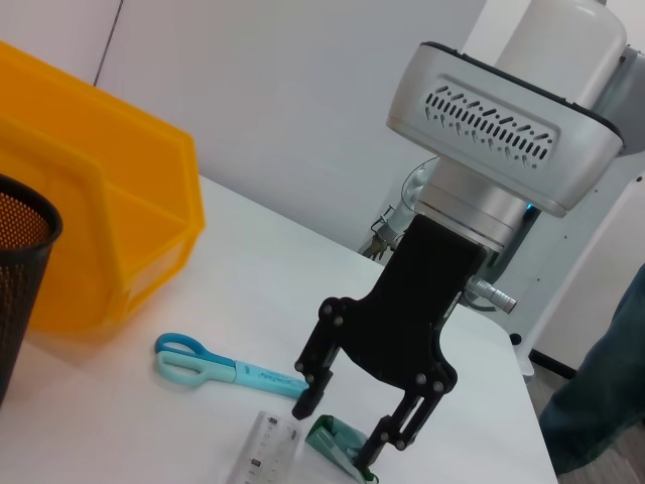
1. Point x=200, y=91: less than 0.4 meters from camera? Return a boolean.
false
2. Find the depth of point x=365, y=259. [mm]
757 millimeters
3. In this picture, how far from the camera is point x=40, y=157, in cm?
32.5 centimeters
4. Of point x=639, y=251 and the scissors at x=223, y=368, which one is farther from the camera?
point x=639, y=251
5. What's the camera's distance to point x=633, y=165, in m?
1.812 meters
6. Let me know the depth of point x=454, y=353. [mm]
621 millimeters
